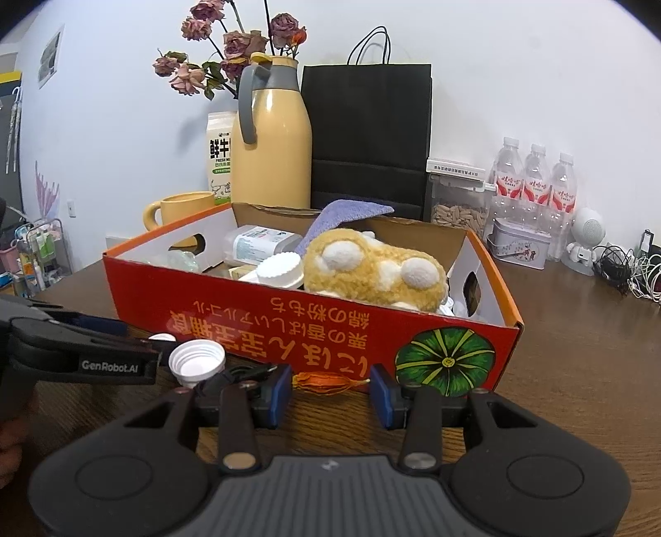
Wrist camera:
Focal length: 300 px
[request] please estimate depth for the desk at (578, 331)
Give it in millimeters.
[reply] 277
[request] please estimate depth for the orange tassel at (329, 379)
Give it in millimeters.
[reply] 194
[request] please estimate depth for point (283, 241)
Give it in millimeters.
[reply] 346
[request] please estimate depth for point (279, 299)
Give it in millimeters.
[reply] 178
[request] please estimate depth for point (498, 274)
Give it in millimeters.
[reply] 212
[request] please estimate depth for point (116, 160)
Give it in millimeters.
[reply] 866
